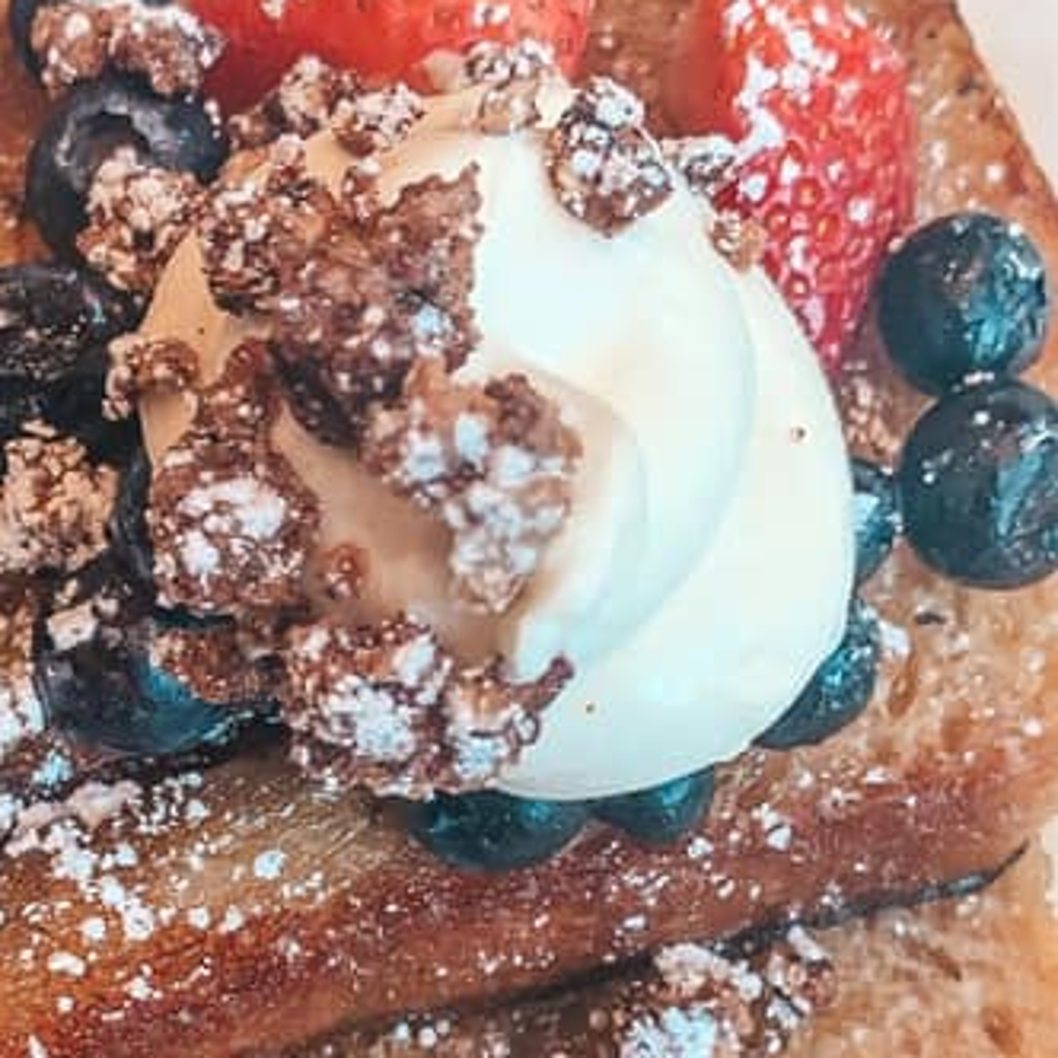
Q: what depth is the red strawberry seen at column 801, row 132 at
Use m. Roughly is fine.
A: Roughly 0.23 m
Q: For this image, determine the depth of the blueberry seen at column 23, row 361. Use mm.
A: Roughly 227 mm
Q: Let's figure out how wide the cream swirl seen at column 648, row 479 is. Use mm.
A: Roughly 45 mm
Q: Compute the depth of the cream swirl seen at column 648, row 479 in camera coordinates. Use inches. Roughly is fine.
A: Roughly 8 in
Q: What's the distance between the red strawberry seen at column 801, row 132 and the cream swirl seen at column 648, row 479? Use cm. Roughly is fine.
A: Roughly 4 cm
